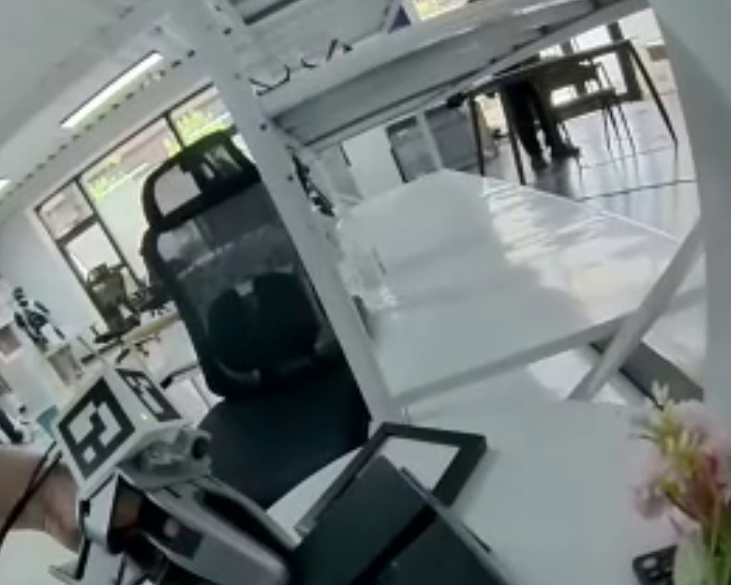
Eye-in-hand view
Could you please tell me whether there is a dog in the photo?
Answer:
No, there is no dog.
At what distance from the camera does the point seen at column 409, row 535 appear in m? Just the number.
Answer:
0.195
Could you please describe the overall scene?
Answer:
This is a tilted view of a bright indoor workspace with white tables, a metal frame and a black mesh-backed chair. A gripper device with black-and-white square markers is in the lower left, near a dark, flat-sided object and a black-framed item, with flowers at the lower right. In the background there are windows, more furniture and a person's legs near a table.
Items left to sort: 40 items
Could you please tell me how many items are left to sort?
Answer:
40 items.
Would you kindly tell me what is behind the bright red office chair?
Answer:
The office chair is actually black, with windows behind it.
